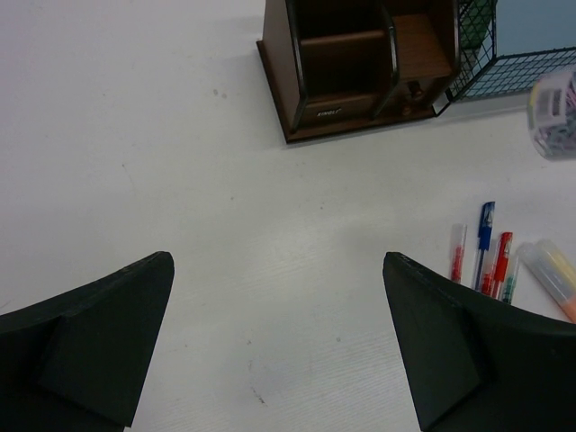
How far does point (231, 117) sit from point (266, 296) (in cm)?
21.4

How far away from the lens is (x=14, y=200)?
14.08 inches

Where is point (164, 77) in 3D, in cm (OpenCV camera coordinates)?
(-15.2, -17.2, 42.1)

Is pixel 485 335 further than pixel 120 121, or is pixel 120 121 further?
pixel 120 121

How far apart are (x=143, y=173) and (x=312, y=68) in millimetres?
215

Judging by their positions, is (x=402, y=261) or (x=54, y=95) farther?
(x=54, y=95)

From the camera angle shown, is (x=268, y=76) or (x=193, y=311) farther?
(x=268, y=76)

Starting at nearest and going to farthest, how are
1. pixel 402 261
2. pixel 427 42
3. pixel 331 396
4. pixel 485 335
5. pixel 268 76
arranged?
pixel 485 335
pixel 402 261
pixel 331 396
pixel 427 42
pixel 268 76

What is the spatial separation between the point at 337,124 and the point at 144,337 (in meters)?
0.351

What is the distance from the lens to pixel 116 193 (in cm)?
37.5

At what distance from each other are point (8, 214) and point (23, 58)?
189 mm

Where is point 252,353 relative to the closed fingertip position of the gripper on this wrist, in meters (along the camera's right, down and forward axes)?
(-0.032, 0.116, 0.202)

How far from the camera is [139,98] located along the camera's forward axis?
0.409 meters

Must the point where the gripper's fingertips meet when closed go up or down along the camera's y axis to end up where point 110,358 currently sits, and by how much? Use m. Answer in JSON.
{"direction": "down", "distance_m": 0.023}

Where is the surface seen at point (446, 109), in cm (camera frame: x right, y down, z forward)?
(21.1, -15.0, 47.1)

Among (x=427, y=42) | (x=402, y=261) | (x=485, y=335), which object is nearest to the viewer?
(x=485, y=335)

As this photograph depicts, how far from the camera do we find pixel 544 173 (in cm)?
46.5

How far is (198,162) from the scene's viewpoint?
0.398 metres

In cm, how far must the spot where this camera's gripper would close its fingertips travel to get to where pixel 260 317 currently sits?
23.0

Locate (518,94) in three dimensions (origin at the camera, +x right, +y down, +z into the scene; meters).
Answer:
(0.326, -0.181, 0.496)

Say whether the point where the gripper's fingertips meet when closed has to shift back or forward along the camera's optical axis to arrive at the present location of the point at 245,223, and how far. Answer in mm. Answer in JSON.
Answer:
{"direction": "forward", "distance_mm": 237}

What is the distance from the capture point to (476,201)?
0.437 m

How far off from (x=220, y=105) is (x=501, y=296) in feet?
1.310

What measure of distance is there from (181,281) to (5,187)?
0.677ft

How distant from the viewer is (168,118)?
0.408 metres

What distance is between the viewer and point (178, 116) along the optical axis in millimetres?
410

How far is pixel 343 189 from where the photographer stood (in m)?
0.415
